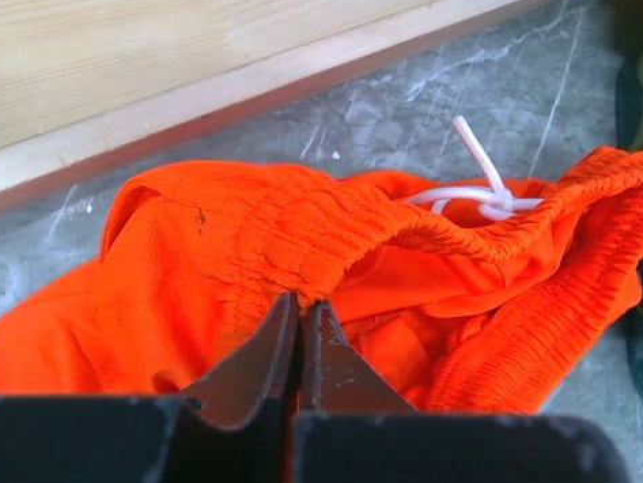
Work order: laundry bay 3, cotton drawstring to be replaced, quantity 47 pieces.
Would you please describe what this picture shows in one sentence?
A dark gripper is positioned over a bright orange garment with an elasticated waistband and a white drawstring, lying on a grey marbled surface beside a piece of pale wood.
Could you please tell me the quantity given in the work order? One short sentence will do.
The work order gives a quantity of 47 pieces.
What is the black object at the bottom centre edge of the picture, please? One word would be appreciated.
Gripper
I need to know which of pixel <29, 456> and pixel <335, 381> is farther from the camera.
Pixel <335, 381>.
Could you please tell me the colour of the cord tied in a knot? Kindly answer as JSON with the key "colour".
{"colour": "white"}
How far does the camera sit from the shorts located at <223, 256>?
6.8 inches.
